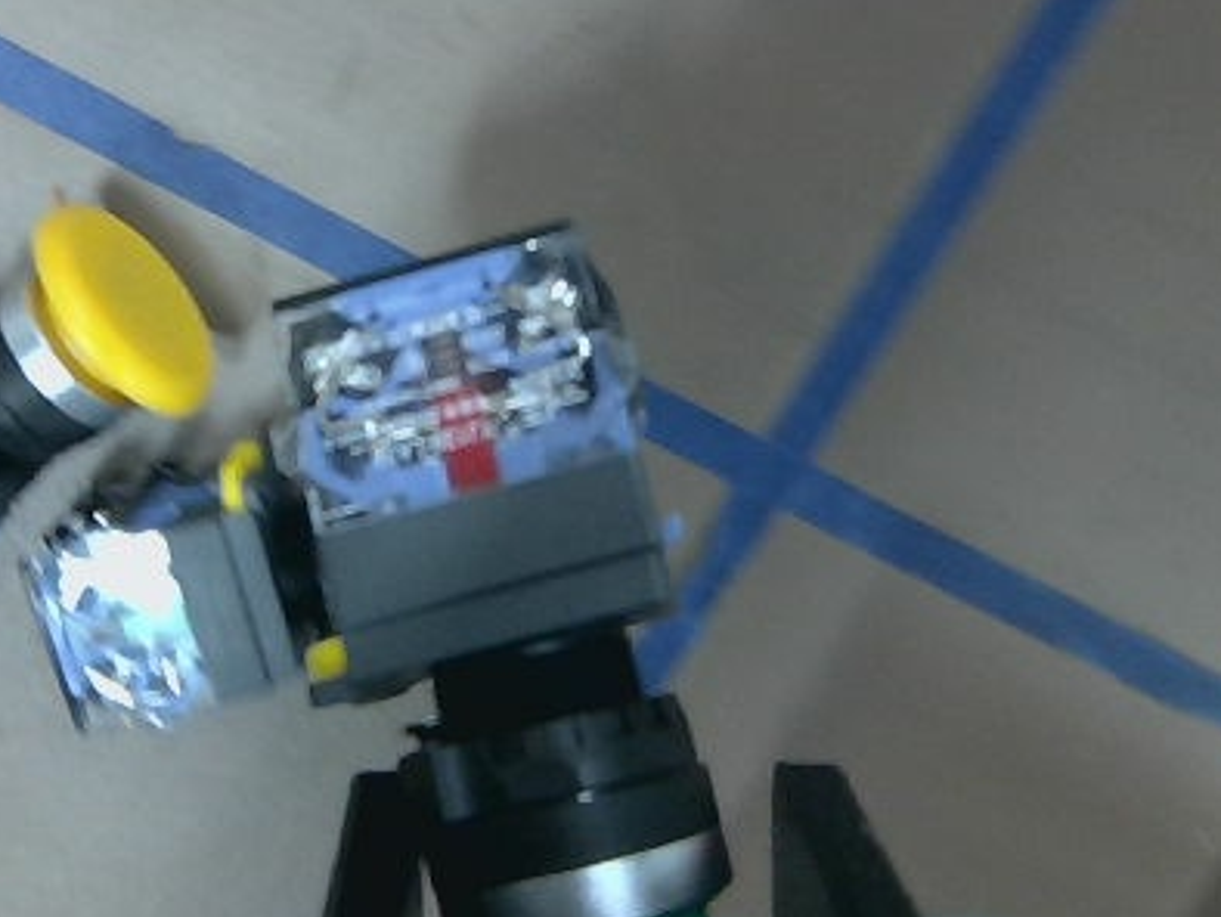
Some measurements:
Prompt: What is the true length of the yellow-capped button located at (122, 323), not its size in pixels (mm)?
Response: 39 mm

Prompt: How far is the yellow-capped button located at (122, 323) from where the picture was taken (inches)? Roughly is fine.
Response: 9 in

